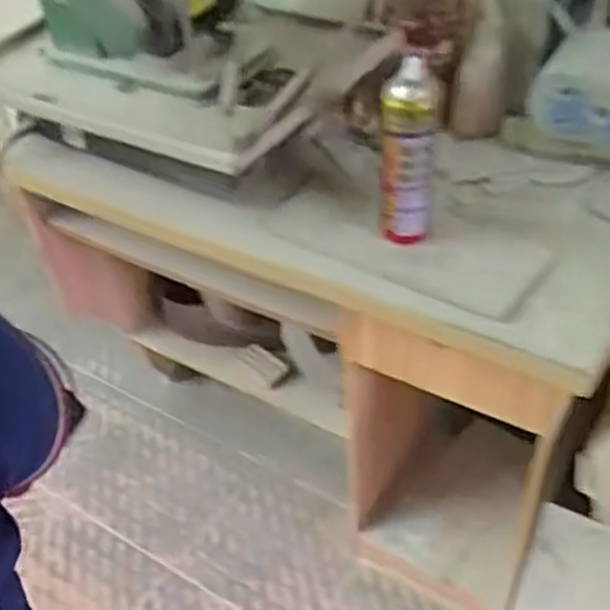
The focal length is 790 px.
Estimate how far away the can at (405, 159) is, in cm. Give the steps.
Opposite edges: (409, 50), (409, 245)
Real size ≈ 23.2 cm
Size in the image = 245 − 50 = 195 px
Distance = focal length × real size / size in the image = 790 × 23.2 / 195 = 94.0 cm
